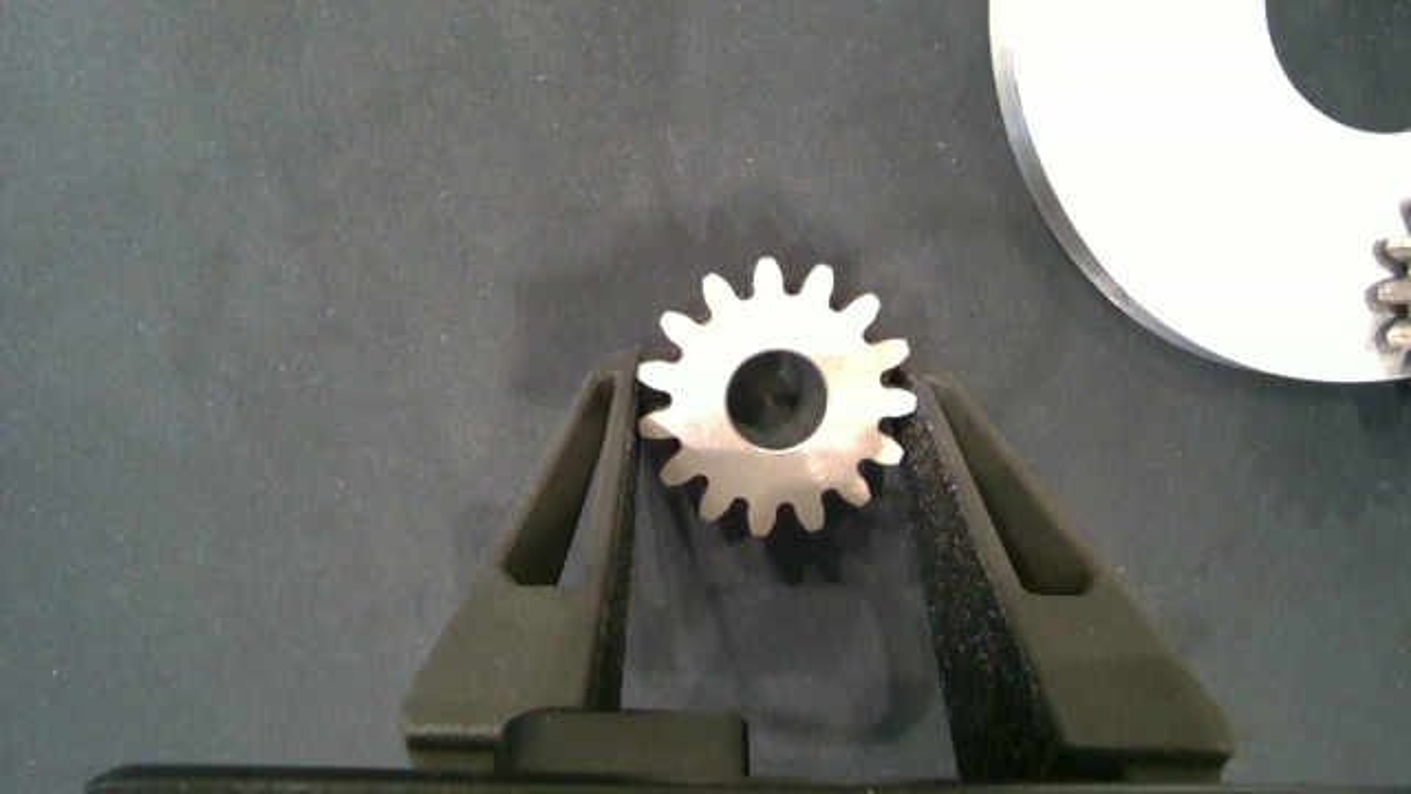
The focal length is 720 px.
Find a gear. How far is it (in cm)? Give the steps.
Pixel: (777, 342)
Opposite edges: (764, 258), (786, 504)
Span in the image = √((786 − 764)² + (504 − 258)²) = 247 px
Real span ≈ 3.9 cm
Depth = focal length × real span / span in the image = 720 × 3.9 / 247 = 11.4 cm
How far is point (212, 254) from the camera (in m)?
0.124
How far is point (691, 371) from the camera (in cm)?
11.3
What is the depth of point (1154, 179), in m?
0.124
